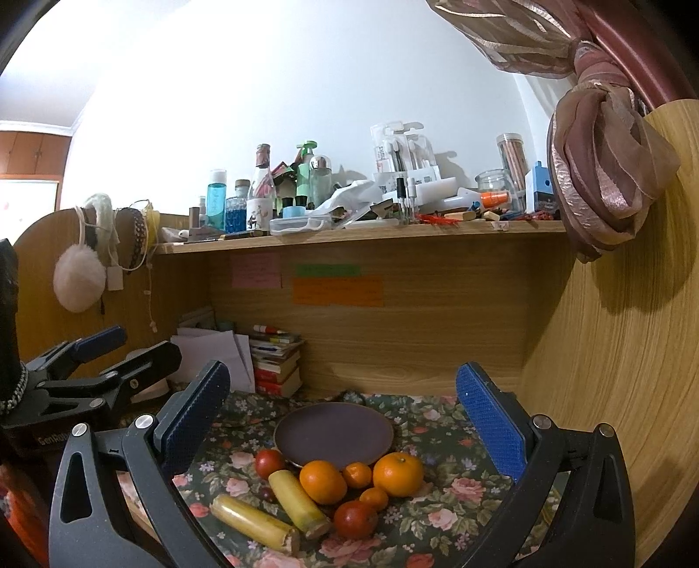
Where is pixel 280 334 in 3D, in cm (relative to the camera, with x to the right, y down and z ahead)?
(-14.6, 10.5, 61.5)

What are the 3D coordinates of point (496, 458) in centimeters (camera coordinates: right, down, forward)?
(5.1, 5.6, 6.5)

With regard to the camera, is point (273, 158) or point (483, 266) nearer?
point (483, 266)

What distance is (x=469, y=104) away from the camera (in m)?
0.450

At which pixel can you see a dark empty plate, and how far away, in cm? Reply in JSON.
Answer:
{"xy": [334, 431], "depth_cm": 42.4}

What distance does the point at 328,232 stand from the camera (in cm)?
34.6

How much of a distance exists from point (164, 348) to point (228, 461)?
31.0cm

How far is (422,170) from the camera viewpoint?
454 millimetres

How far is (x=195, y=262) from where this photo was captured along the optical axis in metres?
0.623

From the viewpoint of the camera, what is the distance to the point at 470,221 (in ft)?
0.951

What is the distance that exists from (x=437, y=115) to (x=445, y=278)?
0.365 metres

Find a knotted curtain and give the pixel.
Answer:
(607, 174)

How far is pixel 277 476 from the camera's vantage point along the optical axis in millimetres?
276

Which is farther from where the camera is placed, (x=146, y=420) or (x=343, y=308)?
(x=343, y=308)

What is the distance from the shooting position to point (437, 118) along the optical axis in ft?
1.572

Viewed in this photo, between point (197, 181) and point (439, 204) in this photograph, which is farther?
point (197, 181)

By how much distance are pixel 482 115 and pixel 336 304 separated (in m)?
0.548

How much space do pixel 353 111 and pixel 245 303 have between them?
0.540 metres

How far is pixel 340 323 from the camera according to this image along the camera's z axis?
1.938 ft
